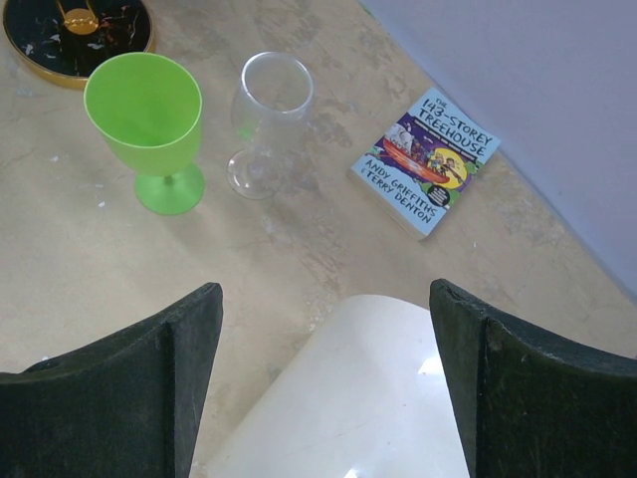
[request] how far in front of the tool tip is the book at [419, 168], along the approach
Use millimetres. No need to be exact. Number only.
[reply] 325
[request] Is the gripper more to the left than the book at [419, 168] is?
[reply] Yes
